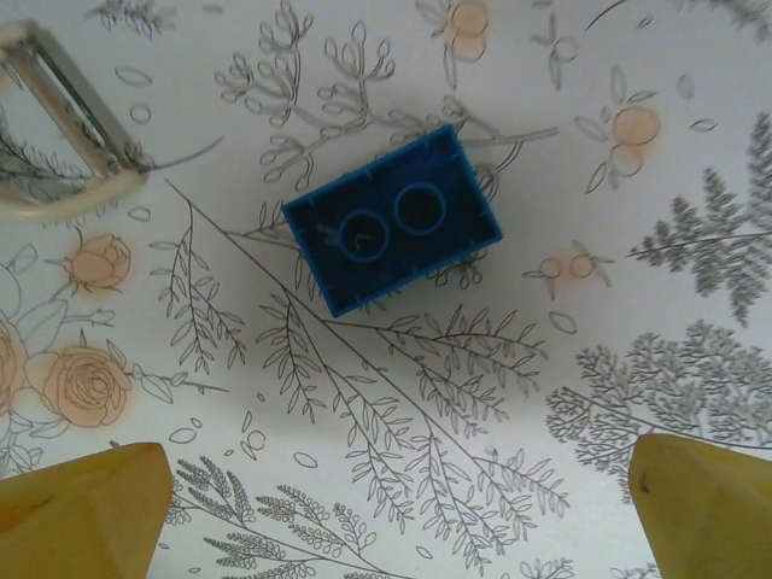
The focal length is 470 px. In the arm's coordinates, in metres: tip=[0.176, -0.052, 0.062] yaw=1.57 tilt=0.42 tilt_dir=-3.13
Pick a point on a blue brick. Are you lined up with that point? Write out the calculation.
Blue brick: at (401, 217)
Spot straight below the gripper: (398, 398)
Error right in the image ≈ 0.002 m
Error up in the image ≈ 0.053 m
Image right, in the arm's axes = (cos(yaw), sin(yaw)) = (cos(1.57), sin(1.57)) = (0.001, 1.000)
Image up, in the arm's axes = (-sin(yaw), cos(yaw)) = (-1.000, 0.001)
Move = error right * image right + error up * image up = 0.002 * (0.001, 1.000) + 0.053 * (-1.000, 0.001) = (-0.053, 0.002) m
Target = tip + move = (0.176, -0.052) + (-0.053, 0.002) = (0.123, -0.050) m
Length of the move = sqrt((-0.053)^2 + 0.002^2) = 0.053 m
Lined up (within 0.02 m)? 0.053 >= 0.02, so no
